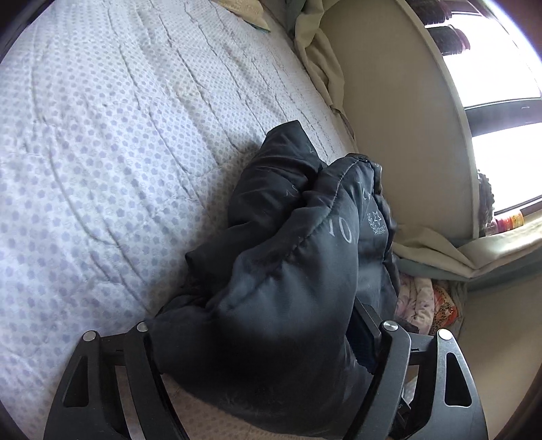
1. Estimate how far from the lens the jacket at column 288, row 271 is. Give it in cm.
8.6 centimetres
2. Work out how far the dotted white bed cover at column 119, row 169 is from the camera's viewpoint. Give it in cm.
8.6 centimetres
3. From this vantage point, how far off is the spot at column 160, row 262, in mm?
99 millimetres
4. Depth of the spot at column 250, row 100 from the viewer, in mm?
221 millimetres
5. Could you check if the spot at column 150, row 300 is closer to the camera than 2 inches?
No
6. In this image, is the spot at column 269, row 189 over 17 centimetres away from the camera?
No
